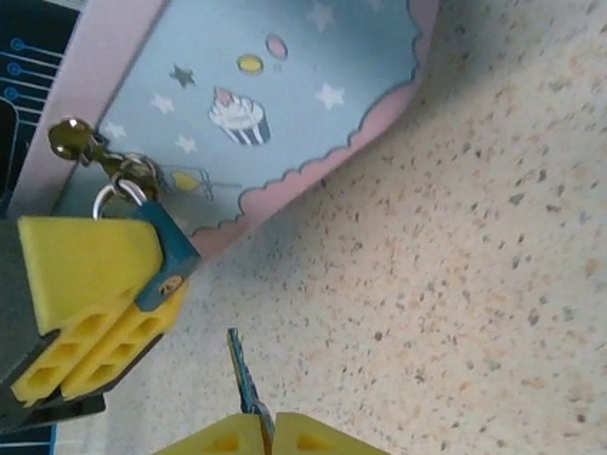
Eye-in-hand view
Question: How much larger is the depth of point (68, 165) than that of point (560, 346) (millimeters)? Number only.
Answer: 24

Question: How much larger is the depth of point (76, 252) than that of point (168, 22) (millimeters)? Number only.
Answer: 21

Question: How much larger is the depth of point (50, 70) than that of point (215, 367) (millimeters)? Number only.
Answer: 472

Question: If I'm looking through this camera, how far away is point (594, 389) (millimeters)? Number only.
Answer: 141

